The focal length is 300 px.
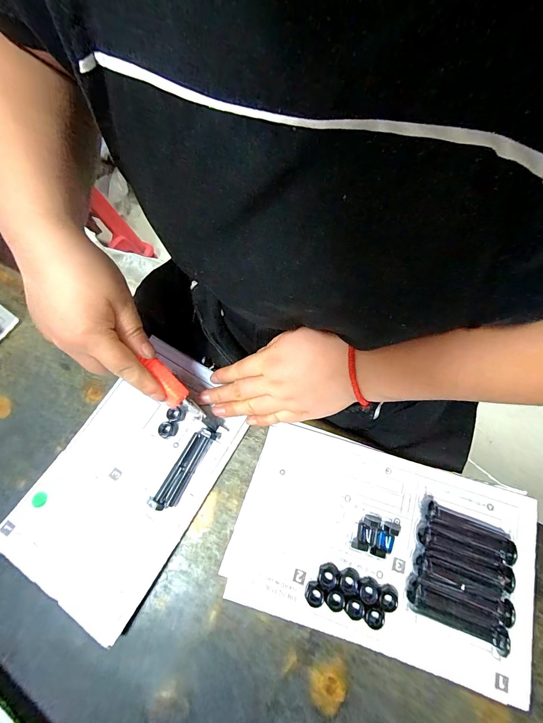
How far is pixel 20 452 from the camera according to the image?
0.32 meters

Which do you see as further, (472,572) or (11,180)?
(472,572)

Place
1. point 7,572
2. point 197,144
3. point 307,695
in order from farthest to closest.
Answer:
point 7,572, point 307,695, point 197,144

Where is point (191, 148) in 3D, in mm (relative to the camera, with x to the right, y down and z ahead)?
(-56, -150, 211)

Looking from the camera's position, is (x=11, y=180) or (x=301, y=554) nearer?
(x=11, y=180)

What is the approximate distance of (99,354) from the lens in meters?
0.23

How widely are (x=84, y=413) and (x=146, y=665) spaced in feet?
0.76

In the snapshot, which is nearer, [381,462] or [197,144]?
[197,144]

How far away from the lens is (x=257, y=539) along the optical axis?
0.883ft

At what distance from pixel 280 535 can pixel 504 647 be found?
7.14 inches

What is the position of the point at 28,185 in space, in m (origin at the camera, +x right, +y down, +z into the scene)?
(-0.172, -0.125, 0.212)

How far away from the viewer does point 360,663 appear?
0.24 meters

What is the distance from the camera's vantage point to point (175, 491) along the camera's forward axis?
0.28 metres

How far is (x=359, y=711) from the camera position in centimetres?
23.5

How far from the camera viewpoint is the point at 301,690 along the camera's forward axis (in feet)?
0.79

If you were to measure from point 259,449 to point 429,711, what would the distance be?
240 mm

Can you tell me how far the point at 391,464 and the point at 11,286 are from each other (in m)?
0.50

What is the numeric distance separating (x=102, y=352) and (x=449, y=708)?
38.8cm

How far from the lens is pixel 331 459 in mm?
288

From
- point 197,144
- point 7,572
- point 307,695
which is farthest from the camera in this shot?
point 7,572

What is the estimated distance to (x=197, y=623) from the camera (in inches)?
10.13

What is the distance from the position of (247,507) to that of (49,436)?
0.22m

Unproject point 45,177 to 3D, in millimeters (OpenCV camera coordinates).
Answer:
(-165, -134, 218)
